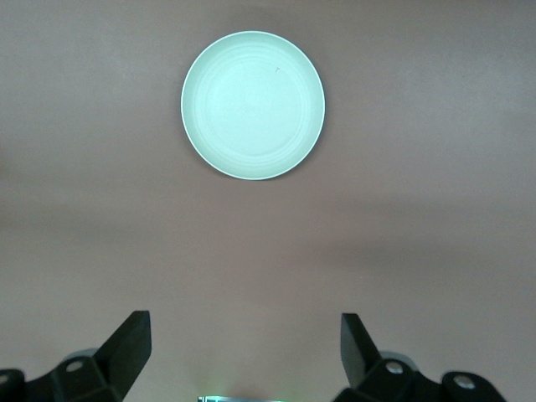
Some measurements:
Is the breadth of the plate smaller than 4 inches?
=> no
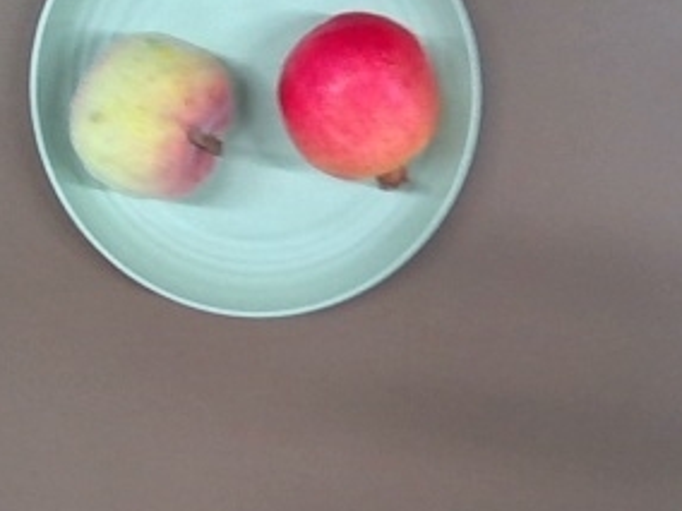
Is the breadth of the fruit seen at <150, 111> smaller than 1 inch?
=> no
